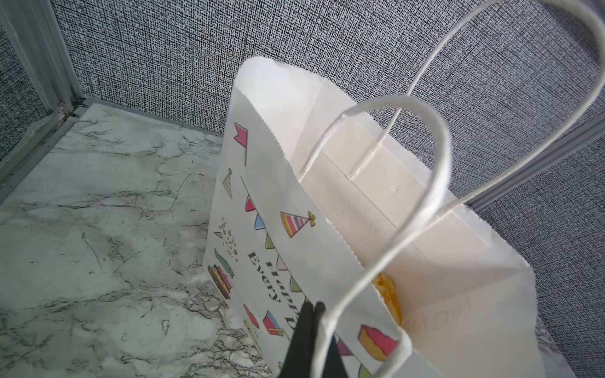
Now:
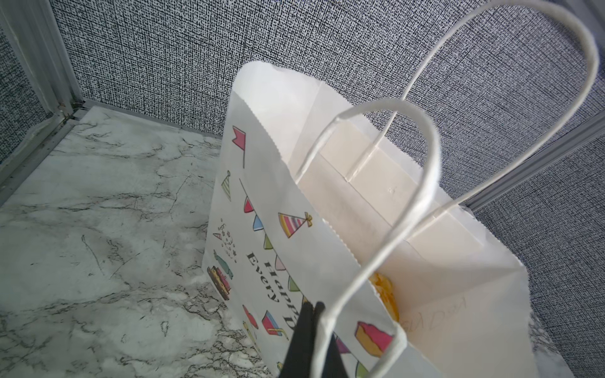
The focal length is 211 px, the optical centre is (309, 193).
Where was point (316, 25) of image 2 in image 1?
[318, 21]
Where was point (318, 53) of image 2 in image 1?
[319, 50]
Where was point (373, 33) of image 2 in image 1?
[375, 30]
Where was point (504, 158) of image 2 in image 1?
[507, 157]
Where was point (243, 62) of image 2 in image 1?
[244, 59]
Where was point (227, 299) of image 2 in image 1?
[228, 297]
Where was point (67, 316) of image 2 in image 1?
[68, 314]
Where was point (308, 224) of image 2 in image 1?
[311, 224]
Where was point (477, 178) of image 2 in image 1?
[479, 177]
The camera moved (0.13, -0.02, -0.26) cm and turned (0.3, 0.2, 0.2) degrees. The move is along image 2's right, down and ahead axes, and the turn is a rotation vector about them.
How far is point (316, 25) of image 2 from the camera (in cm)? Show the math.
In image 1: (318, 21)
Lens distortion: small, but non-square pixels can throw off triangulation
Depth by eye ≈ 35.4 cm
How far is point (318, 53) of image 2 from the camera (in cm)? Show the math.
In image 1: (319, 50)
Lens distortion: small, but non-square pixels can throw off triangulation
Depth by eye ≈ 38.4 cm
